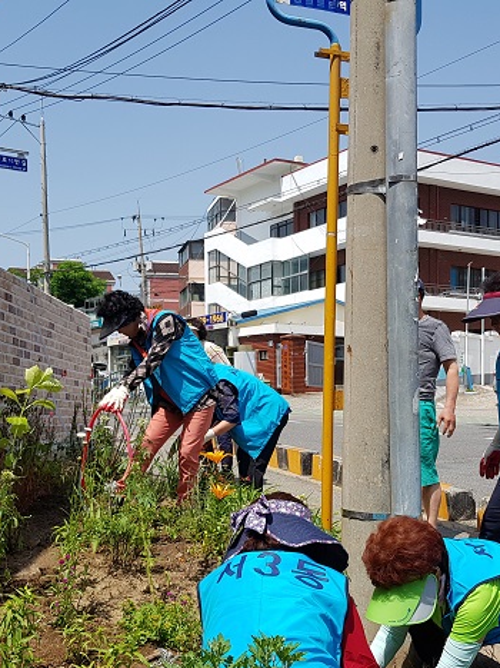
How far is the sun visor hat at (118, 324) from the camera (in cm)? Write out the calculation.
Edges: (99, 331), (140, 312)
True span ≈ 24.7 cm
Apparent span = sqrt((140 - 99)^2 + (331 - 312)^2) = 45 px
Focal length ≈ 870 px
Distance from the camera = focal length * true span / apparent span = 870 * 24.7 / 45 = 477.5 cm
